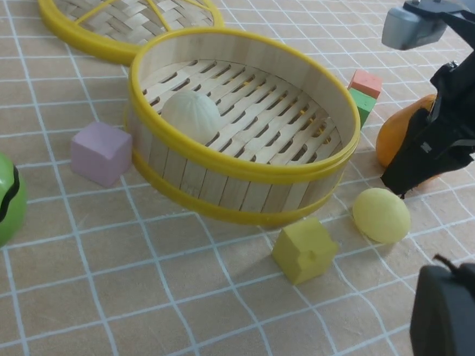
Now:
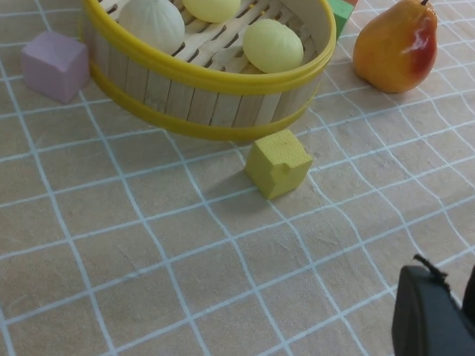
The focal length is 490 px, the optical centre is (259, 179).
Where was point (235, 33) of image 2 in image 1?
[266, 124]
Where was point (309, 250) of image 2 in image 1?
[334, 339]
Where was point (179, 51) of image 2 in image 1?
[214, 140]
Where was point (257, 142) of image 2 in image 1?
[285, 229]
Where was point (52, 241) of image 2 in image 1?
[88, 321]
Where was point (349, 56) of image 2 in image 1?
[371, 146]
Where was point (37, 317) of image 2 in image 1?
out of view
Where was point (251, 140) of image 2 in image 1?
[279, 226]
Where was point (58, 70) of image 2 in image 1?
[104, 157]
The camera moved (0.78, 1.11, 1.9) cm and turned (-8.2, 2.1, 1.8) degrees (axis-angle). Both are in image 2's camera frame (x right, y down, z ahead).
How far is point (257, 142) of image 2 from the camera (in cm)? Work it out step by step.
Match in image 1: (285, 229)
Lens distortion: small
With the camera's turn undone = (285, 229) rotated by (8.2, -2.1, -1.8) degrees = (267, 158)
Disparity in y = 158 - 142 = 16 px
Pixels from centre = 158 - 179 = -21 px
Depth = (focal length * move down - pixels from centre * move ahead) / disparity = (490 * 1.11 - (-21) * 1.9) / 16 = (543.9 - (-39.9)) / 16 = 583.8 / 16 = 36.5 cm
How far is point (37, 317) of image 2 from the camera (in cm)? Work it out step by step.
Match in image 1: out of view, so can't triangulate
Depth ~ 27.5 cm
